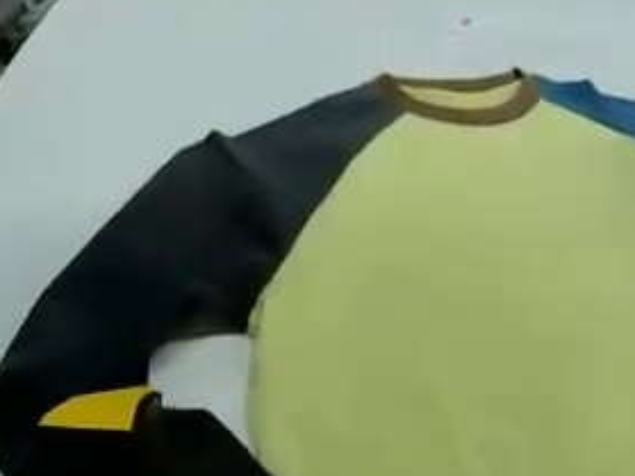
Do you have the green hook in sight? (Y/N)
N
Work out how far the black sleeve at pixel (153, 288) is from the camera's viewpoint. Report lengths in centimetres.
The black sleeve at pixel (153, 288) sits about 22.3 cm away.
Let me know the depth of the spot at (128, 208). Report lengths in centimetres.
25.8 cm from the camera.
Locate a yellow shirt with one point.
(531, 333)
